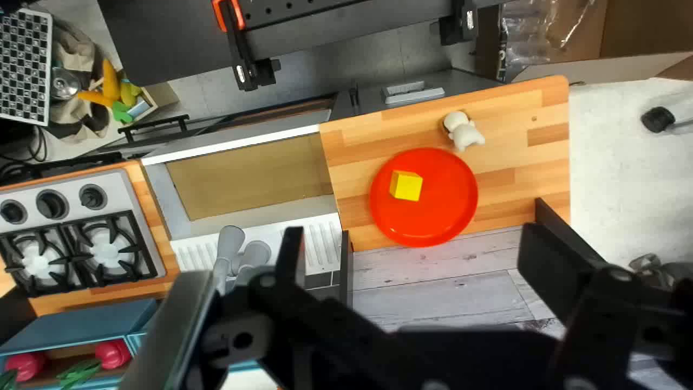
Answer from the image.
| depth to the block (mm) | 670 |
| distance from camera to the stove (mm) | 754 |
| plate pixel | (443, 194) |
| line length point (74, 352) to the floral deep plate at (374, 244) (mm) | Floral deep plate not found |
